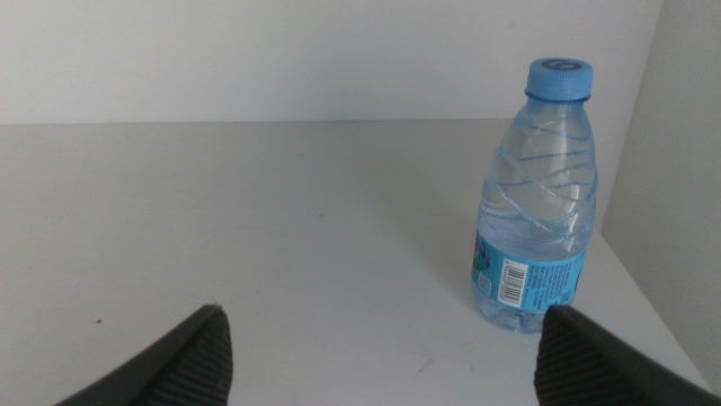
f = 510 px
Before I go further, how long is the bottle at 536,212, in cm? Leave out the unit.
16.3
